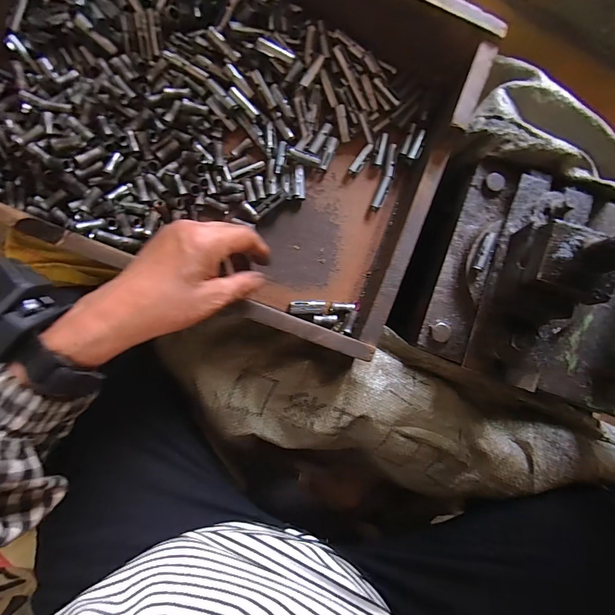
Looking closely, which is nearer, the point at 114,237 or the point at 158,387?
the point at 114,237

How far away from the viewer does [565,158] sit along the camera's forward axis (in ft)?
1.135

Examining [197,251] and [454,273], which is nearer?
[197,251]

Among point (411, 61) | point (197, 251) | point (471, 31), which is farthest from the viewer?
point (411, 61)

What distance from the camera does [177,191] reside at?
0.354 m

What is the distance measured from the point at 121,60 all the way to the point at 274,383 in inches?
13.80

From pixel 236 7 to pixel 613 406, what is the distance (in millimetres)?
539

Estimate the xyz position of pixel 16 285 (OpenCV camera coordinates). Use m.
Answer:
(-0.181, -0.013, 0.219)

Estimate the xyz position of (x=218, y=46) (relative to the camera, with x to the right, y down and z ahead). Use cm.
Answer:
(-8.8, -25.9, 34.8)

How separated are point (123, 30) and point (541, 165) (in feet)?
1.400

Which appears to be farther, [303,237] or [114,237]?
[303,237]

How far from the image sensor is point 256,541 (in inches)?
12.15

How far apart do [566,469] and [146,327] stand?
417mm

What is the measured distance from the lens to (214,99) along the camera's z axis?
1.170 ft

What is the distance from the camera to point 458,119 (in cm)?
32.1

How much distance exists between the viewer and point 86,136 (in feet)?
1.046

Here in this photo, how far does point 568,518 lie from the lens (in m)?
0.362

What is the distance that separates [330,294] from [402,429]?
16.4cm

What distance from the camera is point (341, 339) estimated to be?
1.080 ft

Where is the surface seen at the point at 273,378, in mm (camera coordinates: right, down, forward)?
(-36, 76, 375)

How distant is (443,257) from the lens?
0.371 meters

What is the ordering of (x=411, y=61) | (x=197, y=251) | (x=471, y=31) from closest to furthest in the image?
(x=197, y=251) < (x=471, y=31) < (x=411, y=61)

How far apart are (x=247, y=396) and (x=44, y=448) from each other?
17.1cm
